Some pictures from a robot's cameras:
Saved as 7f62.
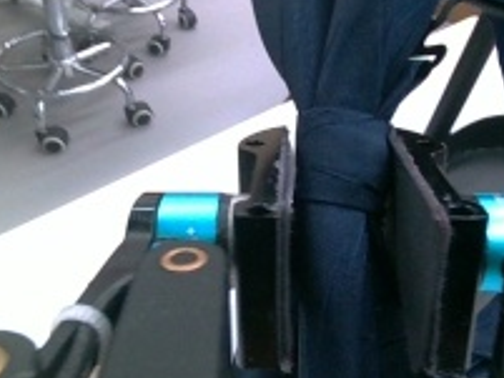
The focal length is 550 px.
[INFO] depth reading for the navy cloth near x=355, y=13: 9 cm
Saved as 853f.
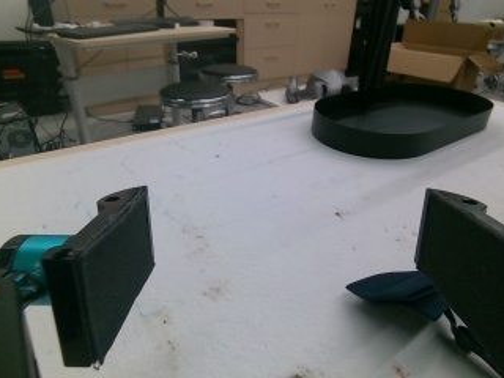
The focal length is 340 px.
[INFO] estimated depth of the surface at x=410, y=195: 31 cm
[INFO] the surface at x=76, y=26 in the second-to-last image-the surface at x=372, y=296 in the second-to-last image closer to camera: the surface at x=372, y=296 in the second-to-last image
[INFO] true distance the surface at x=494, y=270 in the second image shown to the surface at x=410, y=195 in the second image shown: 26 cm
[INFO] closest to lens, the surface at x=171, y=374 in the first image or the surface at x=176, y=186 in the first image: the surface at x=171, y=374 in the first image
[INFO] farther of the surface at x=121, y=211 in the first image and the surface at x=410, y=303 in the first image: the surface at x=121, y=211 in the first image
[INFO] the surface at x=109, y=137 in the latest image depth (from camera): 209 cm
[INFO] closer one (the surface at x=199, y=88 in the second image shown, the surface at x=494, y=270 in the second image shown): the surface at x=494, y=270 in the second image shown
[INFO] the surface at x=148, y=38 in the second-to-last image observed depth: 168 cm
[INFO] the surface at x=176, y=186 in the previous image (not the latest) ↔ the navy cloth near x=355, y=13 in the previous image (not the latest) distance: 27 cm
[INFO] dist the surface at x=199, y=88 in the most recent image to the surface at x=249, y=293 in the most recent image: 143 cm
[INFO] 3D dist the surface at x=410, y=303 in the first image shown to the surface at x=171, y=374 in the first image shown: 5 cm
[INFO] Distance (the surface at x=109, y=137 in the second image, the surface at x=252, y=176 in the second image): 198 cm
